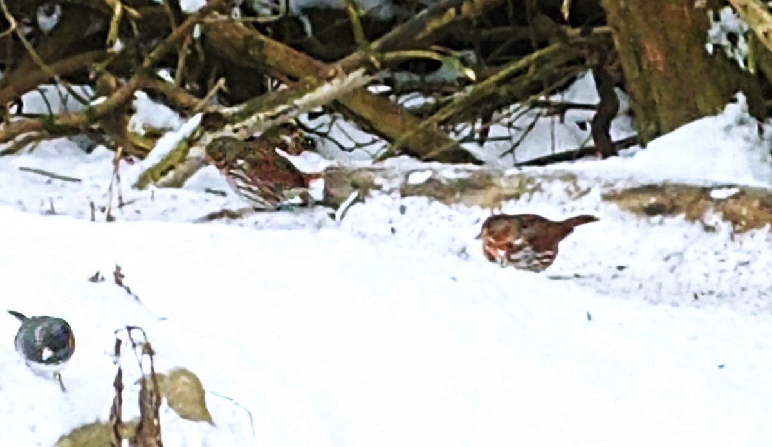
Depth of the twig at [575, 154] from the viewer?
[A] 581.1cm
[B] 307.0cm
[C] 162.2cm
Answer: B
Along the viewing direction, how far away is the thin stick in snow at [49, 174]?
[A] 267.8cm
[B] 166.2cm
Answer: A
